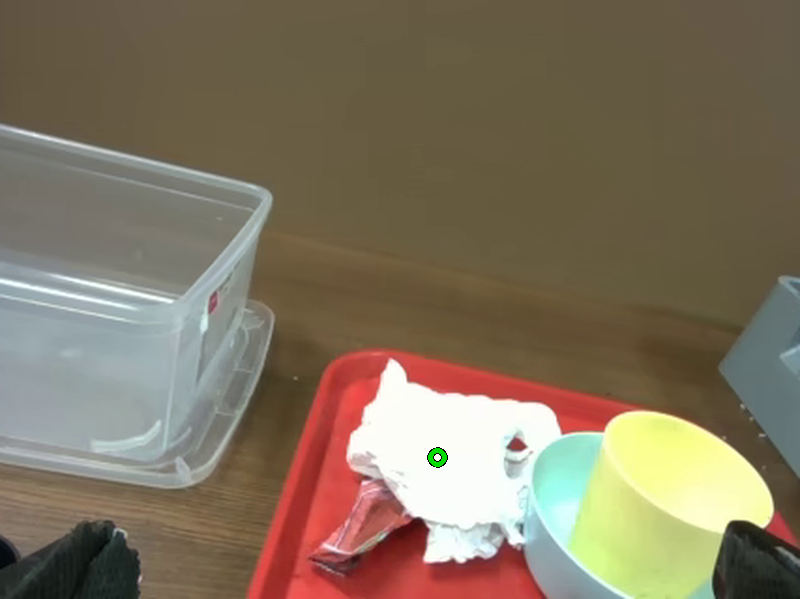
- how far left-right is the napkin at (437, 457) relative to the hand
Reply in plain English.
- Best guess: 6 millimeters right.
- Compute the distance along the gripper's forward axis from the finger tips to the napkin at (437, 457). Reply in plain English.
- Approx. 190 millimeters.
